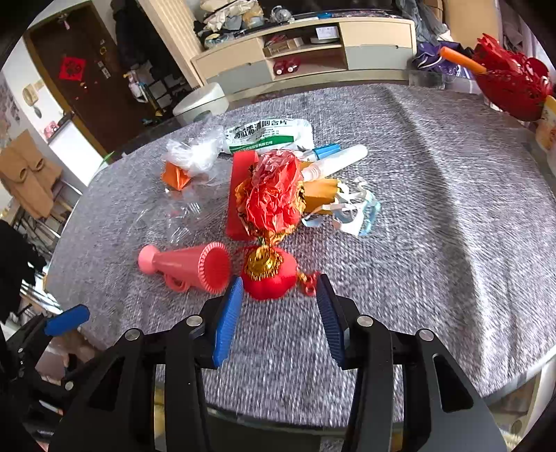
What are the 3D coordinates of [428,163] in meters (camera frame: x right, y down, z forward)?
(0.144, -0.062, 0.161)

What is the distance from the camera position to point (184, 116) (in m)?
0.440

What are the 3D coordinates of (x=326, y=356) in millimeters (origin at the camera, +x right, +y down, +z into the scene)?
(30, 79, 113)

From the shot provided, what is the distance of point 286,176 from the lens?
13.0cm

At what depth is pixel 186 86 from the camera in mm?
1526

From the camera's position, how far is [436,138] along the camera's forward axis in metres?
0.176

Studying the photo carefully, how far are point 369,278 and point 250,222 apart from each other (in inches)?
3.43

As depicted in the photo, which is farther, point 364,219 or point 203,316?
point 364,219

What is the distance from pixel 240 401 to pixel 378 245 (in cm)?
14.6

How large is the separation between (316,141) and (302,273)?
151 millimetres

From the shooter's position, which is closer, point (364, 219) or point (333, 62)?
point (364, 219)

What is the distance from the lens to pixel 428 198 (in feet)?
0.479

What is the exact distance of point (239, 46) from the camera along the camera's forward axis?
0.998 m

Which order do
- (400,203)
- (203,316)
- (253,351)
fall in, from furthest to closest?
(400,203) → (253,351) → (203,316)

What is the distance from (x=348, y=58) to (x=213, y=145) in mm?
1348

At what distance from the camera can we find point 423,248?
128 mm

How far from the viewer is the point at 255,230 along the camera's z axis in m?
0.140

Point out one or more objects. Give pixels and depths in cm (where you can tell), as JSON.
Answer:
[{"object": "white tube", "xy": [337, 162], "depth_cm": 16.9}, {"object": "red box", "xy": [234, 218]}, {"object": "red openwork basket", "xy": [510, 83]}, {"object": "pink plastic horn", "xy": [188, 266], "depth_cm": 14.2}, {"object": "white-green pouch", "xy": [268, 134], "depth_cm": 22.6}]
